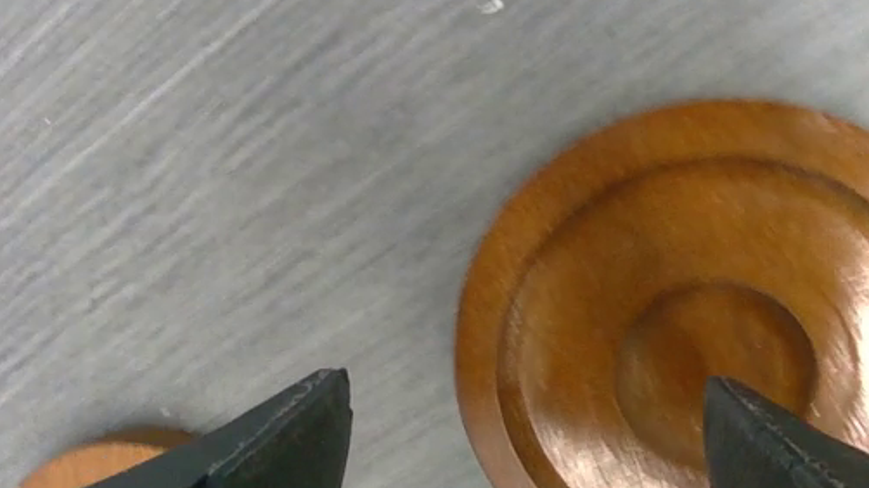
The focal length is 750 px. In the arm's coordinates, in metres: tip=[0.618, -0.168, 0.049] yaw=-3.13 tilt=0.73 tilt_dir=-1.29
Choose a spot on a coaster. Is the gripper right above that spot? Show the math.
Coaster: pixel (733, 241)
Where the gripper would land: (539, 369)
Gap right in the picture: about 0.039 m
Gap up in the picture: about 0.029 m
Picture right, in the arm's axes = (cos(yaw), sin(yaw)) = (cos(-3.13), sin(-3.13)) = (-1.000, -0.012)
Picture up, in the arm's axes = (-sin(yaw), cos(yaw)) = (0.012, -1.000)
Move = gap right * picture right + gap up * picture up = 0.039 * (-1.000, -0.012) + 0.029 * (0.012, -1.000) = (-0.039, -0.029) m
New position = tip + move = (0.618, -0.168) + (-0.039, -0.029) = (0.579, -0.197) m
Length of the move = sqrt((-0.039)^2 + (-0.029)^2) = 0.049 m
Lined up (within 0.02 m)? 0.049 >= 0.02, so no
